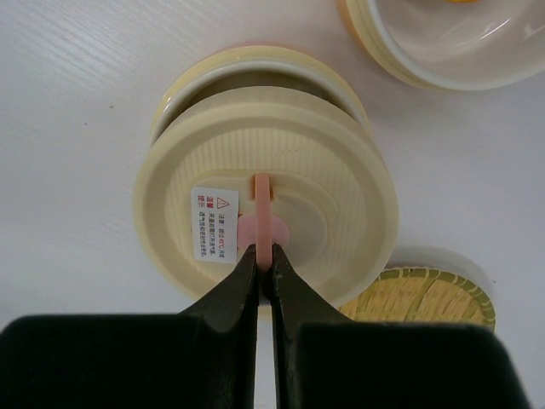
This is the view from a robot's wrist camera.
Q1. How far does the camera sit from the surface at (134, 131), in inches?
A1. 8.1 inches

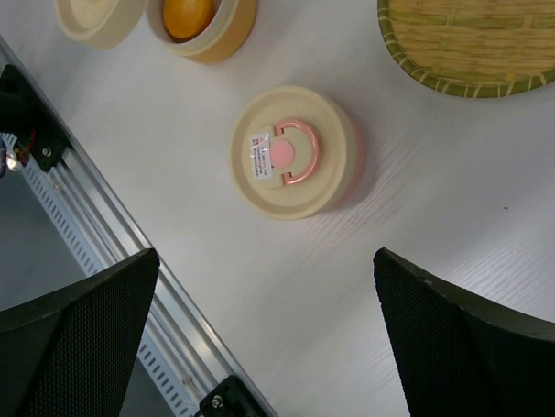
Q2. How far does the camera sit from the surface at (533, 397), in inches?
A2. 2.4 inches

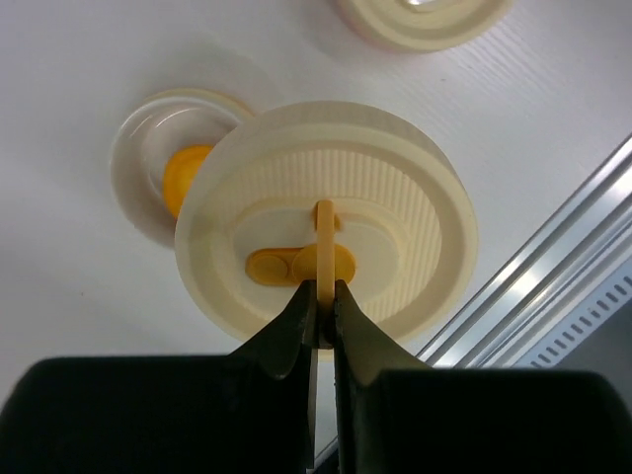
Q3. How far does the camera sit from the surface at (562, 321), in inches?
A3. 14.9 inches

